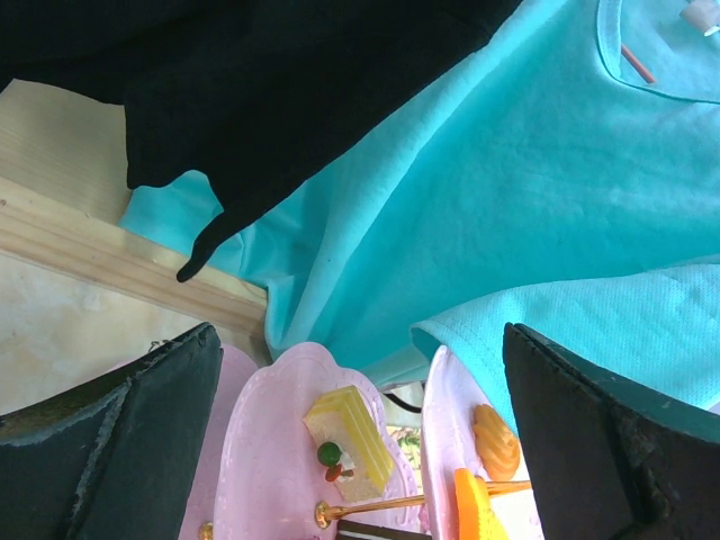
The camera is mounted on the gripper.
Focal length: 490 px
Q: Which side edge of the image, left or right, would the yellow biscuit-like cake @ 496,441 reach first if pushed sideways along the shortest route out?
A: right
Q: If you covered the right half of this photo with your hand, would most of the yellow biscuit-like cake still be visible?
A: no
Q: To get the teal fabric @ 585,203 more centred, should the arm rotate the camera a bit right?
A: yes
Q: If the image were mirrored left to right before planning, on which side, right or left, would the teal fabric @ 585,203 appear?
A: left
